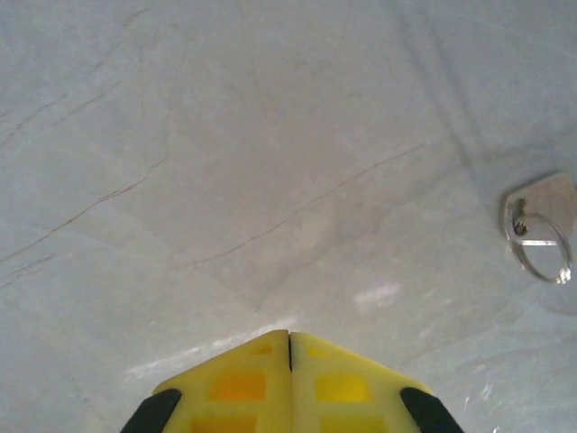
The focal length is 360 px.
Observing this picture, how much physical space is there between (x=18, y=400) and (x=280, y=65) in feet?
0.541

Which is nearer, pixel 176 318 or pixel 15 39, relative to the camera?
pixel 15 39

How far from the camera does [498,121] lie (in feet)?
0.353

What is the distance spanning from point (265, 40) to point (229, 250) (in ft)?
0.218

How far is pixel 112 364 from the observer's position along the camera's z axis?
0.137 m

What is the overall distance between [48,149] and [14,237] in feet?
0.114

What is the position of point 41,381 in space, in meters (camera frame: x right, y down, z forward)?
(-0.096, 0.065, 0.140)

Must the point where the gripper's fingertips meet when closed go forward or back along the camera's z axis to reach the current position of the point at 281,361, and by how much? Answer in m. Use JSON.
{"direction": "back", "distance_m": 0.019}

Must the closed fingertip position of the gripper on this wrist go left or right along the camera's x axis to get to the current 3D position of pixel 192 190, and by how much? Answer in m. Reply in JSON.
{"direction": "left", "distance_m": 0.031}

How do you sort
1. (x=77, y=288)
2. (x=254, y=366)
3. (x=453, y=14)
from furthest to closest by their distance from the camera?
(x=77, y=288) > (x=453, y=14) > (x=254, y=366)

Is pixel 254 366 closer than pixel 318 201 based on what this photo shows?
Yes

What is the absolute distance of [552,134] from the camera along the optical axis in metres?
0.109

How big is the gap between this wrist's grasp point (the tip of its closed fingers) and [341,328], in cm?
4.5

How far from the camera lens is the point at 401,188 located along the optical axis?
0.375 feet

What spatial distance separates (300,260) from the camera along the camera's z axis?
12.3cm

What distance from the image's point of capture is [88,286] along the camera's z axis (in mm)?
125

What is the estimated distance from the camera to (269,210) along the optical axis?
0.117m

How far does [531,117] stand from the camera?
10.7 centimetres

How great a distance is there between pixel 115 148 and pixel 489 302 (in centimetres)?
13.9

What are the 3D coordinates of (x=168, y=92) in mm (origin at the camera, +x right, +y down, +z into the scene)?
(-34, -37, 104)

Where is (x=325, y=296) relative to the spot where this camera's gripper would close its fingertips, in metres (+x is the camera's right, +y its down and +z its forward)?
(0.013, -0.007, 0.035)

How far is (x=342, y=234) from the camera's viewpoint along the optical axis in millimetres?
120

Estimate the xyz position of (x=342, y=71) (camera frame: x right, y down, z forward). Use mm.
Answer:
(17, -42, 103)

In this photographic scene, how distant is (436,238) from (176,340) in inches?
4.00

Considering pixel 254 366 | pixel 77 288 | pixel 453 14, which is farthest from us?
pixel 77 288

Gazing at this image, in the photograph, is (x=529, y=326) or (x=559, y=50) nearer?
(x=559, y=50)

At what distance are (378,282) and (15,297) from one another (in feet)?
0.428
